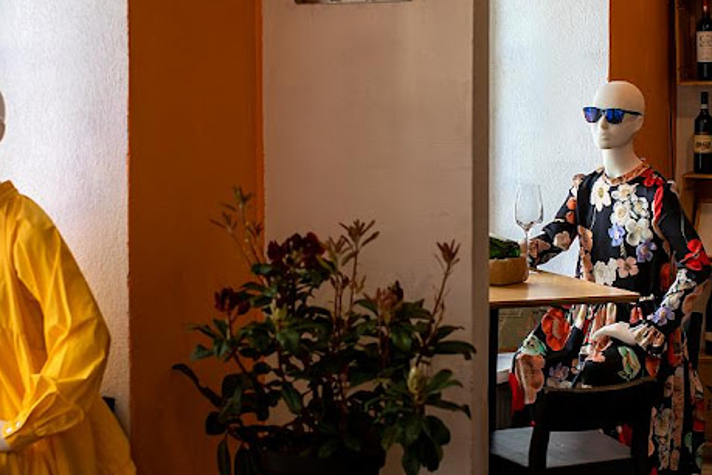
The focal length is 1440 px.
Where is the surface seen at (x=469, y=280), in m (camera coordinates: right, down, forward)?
(0.28, 0.11, 3.56)

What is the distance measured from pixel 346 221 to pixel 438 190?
0.26 meters

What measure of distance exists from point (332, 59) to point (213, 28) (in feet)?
1.04

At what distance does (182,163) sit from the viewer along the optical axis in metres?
3.48

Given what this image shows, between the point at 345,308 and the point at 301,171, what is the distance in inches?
14.6

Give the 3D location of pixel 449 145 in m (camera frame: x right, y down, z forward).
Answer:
(0.23, -0.23, 3.56)

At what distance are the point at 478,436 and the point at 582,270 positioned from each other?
124 centimetres

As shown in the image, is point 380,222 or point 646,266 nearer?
point 380,222

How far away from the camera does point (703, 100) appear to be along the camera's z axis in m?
5.66

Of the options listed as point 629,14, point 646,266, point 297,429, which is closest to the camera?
point 297,429

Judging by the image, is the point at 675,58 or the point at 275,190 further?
the point at 675,58

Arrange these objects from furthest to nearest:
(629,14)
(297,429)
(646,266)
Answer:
(629,14) > (646,266) > (297,429)

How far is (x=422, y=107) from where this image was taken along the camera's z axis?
11.8 feet

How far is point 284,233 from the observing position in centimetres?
374

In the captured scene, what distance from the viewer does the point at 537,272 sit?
14.6 ft

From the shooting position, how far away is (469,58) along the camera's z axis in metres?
3.51

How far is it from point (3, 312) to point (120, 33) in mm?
717

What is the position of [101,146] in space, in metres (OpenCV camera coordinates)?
(-0.60, -0.21, 3.38)

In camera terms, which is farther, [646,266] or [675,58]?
[675,58]

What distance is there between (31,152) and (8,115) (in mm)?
117

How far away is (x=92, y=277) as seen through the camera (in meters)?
3.42

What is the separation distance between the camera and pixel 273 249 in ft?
10.5

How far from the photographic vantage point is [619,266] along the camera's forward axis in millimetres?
4578
